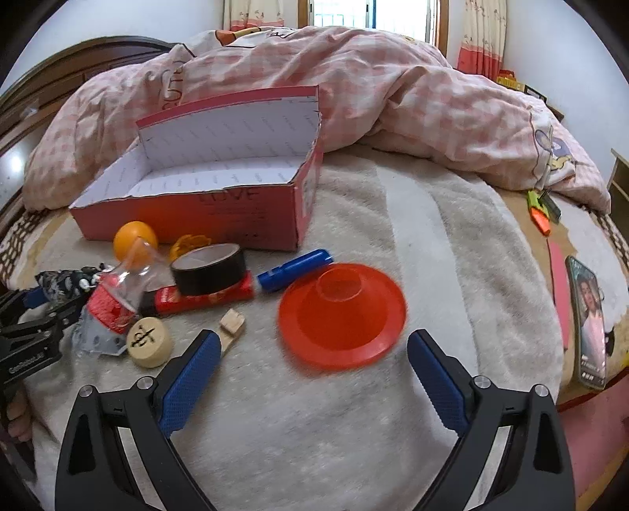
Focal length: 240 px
From the viewpoint, the spot at column 483, row 268 is farther than the spot at column 319, row 372 by approximately 0.042 meters.
Depth-wise, of the spot at column 332, row 398 and the spot at column 479, row 388, the nearer is the spot at column 479, row 388.
Ranking the spot at column 243, row 395 and the spot at column 333, row 57 by depth, the farther comes out as the spot at column 333, row 57.
